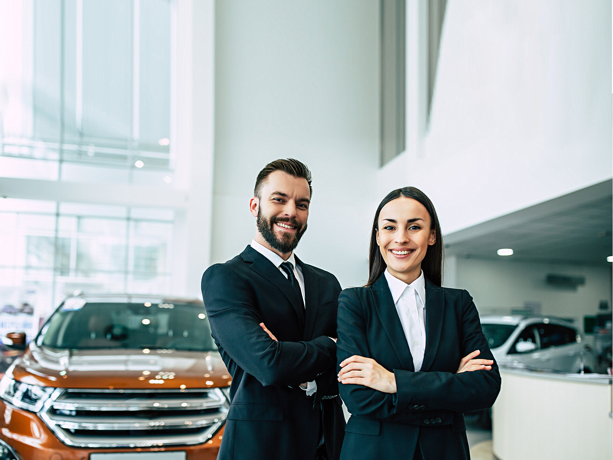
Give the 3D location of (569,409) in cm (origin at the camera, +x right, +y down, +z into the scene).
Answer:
(198, 135, 412)

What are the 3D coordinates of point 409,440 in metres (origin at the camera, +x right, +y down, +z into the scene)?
(0.27, 0.55, 1.44)

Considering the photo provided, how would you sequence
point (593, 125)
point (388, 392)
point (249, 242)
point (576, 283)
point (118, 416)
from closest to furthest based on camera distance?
point (388, 392)
point (118, 416)
point (593, 125)
point (249, 242)
point (576, 283)

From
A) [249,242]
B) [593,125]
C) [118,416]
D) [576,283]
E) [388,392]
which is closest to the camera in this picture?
[388,392]

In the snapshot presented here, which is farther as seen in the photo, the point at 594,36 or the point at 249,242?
the point at 249,242

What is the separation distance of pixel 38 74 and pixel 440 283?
901 cm

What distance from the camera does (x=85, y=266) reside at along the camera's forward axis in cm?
929

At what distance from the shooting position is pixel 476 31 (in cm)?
594

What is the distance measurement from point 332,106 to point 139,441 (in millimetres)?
7451

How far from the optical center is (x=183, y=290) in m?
8.23

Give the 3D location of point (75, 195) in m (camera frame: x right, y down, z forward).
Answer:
(-3.29, -0.48, 7.81)

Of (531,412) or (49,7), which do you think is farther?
(49,7)

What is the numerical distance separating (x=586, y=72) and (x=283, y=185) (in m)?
3.40

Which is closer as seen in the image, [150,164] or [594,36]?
[594,36]

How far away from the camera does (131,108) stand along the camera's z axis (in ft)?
30.3

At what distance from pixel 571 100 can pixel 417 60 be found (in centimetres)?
351

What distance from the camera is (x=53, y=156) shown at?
29.3ft

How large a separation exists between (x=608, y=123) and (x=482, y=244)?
4547mm

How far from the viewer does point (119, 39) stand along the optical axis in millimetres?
9211

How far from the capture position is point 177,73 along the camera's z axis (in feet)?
29.0

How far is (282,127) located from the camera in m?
8.87

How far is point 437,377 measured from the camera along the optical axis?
57.3 inches

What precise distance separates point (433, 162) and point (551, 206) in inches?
92.3
